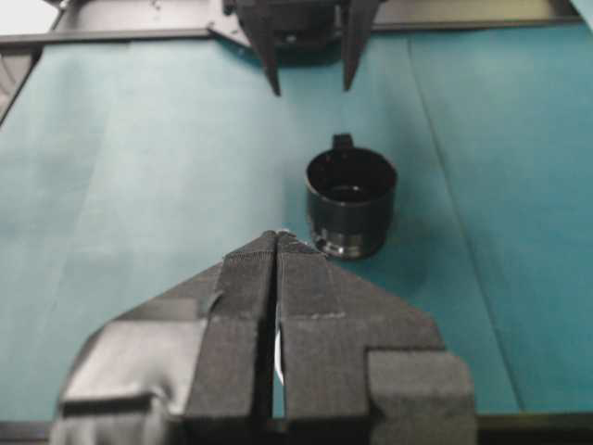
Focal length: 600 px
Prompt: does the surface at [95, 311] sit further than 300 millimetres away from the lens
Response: Yep

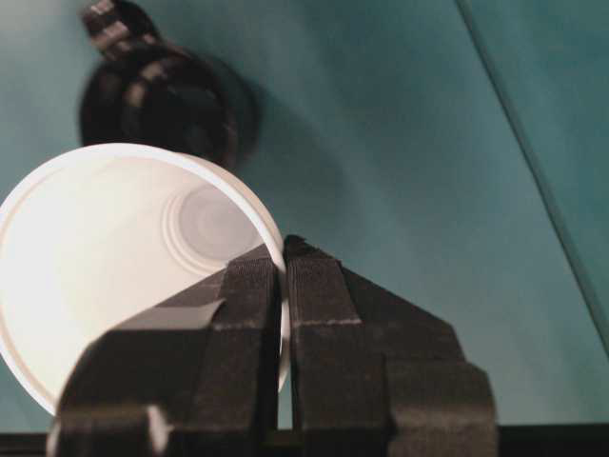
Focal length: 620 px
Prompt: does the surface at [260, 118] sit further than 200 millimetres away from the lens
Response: Yep

